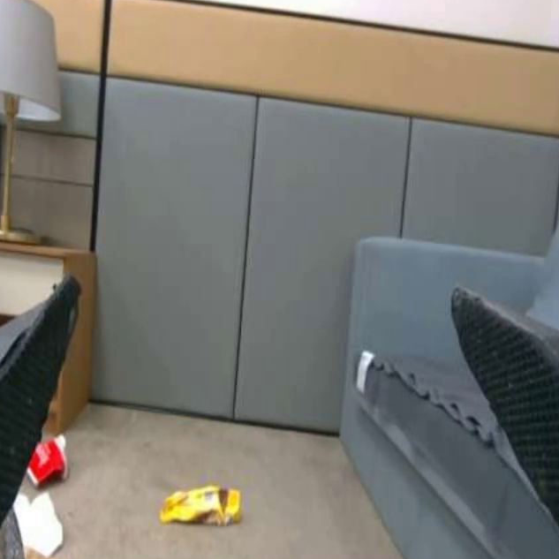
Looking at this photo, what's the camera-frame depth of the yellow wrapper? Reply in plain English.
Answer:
About 988 mm.
